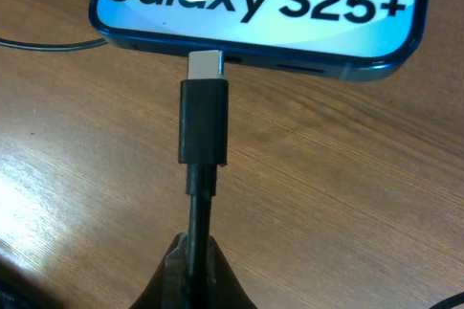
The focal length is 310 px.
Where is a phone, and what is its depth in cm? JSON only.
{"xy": [322, 20], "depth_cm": 6.7}
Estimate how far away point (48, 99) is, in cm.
39.1
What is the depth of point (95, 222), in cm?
35.5
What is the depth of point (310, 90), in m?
0.325
